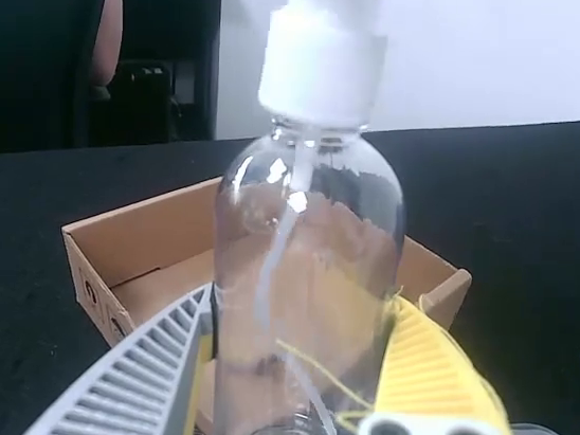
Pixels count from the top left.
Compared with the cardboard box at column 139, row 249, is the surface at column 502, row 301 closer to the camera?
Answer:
no
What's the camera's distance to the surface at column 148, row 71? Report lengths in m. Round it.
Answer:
That's 1.71 meters.
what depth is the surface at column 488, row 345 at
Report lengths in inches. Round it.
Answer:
Approximately 12 inches.
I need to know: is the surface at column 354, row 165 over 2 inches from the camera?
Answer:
yes
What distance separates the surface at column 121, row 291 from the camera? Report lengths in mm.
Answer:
Roughly 286 millimeters.
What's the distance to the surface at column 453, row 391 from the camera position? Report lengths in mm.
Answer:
I'd estimate 90 millimeters.
